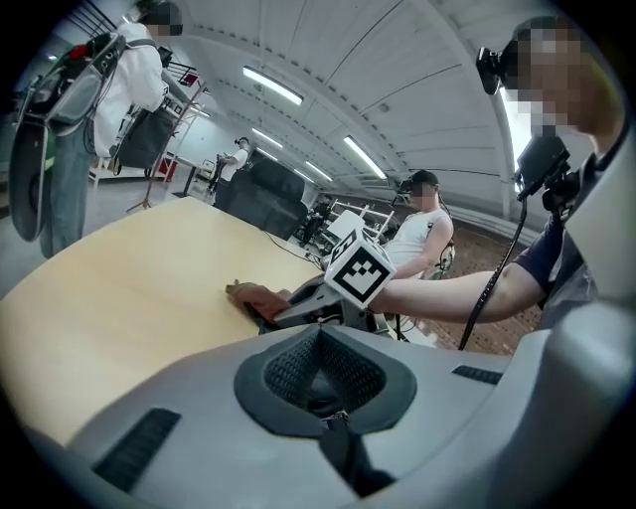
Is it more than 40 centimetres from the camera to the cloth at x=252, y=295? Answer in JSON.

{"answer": false}

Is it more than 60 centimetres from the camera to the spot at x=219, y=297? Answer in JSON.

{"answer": false}

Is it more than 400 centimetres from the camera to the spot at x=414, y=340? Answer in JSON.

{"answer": false}

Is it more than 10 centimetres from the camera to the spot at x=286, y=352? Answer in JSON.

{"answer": false}

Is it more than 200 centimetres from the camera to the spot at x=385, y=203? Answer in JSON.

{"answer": true}

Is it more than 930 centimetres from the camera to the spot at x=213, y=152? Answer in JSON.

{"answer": false}

